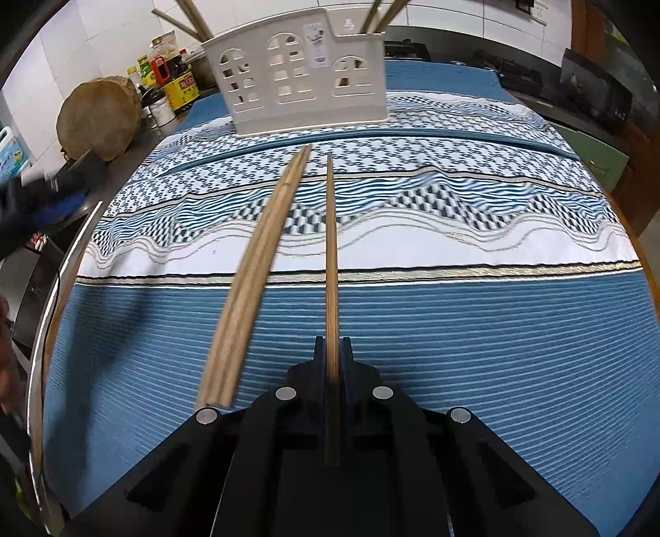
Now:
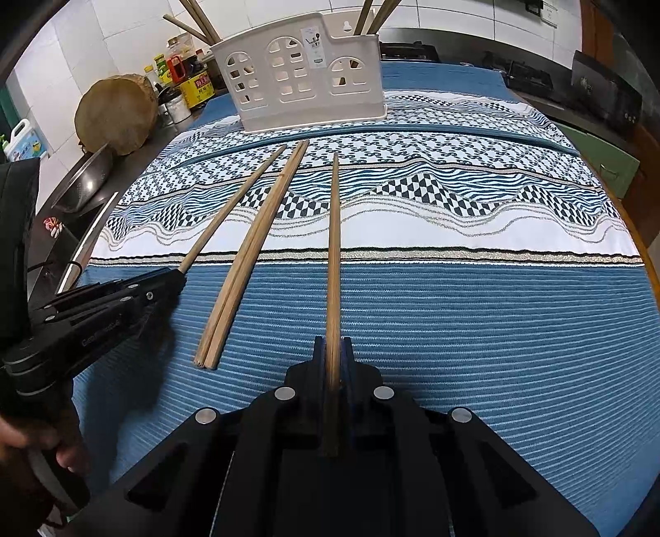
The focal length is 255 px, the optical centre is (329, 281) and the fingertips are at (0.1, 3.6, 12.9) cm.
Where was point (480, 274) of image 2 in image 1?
[502, 291]
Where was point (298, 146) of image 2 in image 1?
[301, 152]
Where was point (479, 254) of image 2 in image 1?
[501, 270]
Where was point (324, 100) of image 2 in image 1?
[326, 101]
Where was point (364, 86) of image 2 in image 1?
[369, 87]
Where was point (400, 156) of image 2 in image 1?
[410, 164]
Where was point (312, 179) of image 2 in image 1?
[319, 189]
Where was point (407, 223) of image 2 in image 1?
[427, 239]
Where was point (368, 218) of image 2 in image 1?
[388, 234]
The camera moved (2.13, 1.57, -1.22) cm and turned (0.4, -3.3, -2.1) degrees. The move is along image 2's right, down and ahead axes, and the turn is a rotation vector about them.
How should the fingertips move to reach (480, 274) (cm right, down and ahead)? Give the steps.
In image 1: (502, 291)
Lens distortion: too large to triangulate
Estimated depth ≈ 13.6 cm
Right of the camera ≈ 9.2 cm
Down from the camera ≈ -0.4 cm
From the fingertips = (right, down, depth) − fingertips = (9.2, -0.4, 13.6) − (0.1, 3.6, 12.9) = (9.1, -4.0, 0.7) cm
If I closed now, would that point be between the fingertips? no
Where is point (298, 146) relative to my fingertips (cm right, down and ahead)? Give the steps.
In image 1: (301, 152)
Lens distortion: significant, but it mostly cancels in the depth
Corrected for the turn = (301, 152) rotated by (-0.4, 3.3, 2.1) degrees = (321, 154)
Shift in x = 321 − 298 = 23 px
Pixels from centre = 321 − 329 = -8 px
Depth = (focal length × move right − pixels from centre × move ahead) ÷ shift = (255 × 2.13 − (-8) × (-1.22)) ÷ 23 = (543.15 − 9.76) ÷ 23 = 533.39 ÷ 23 = 23.2 cm
Right of the camera ≈ -3.1 cm
Down from the camera ≈ -13.6 cm
From the fingertips = (right, down, depth) − fingertips = (-3.1, -13.6, 23.2) − (0.1, 3.6, 12.9) = (-3.2, -17.2, 10.3) cm
If I closed now, would that point be between the fingertips? no
